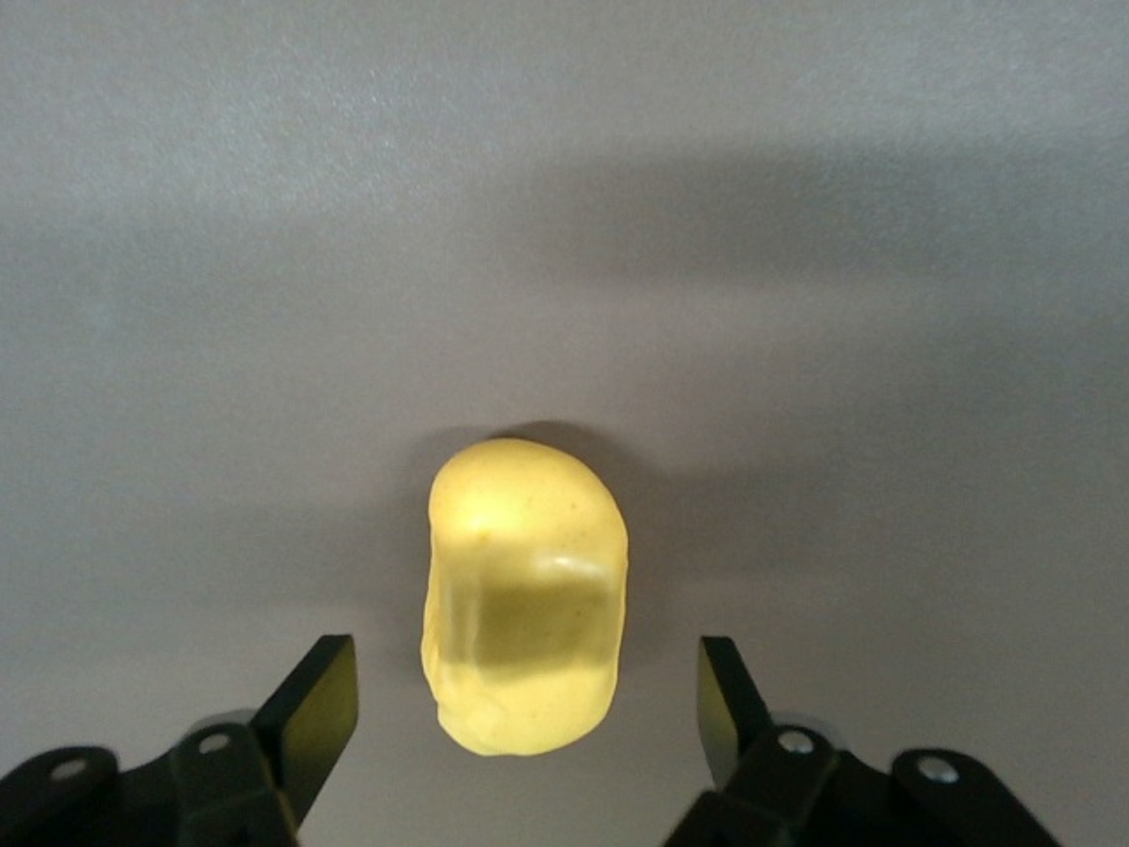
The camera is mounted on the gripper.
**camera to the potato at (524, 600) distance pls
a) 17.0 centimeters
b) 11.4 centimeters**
a)

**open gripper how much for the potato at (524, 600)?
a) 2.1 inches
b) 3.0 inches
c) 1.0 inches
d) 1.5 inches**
a)

